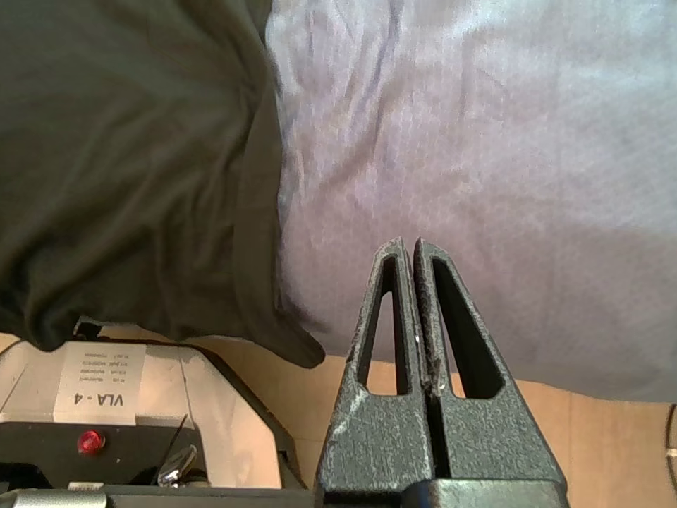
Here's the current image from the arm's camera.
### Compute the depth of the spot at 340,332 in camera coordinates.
Around 35.2 centimeters.

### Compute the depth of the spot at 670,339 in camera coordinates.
Around 31.0 centimeters.

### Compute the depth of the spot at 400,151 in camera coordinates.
Around 30.9 centimeters.

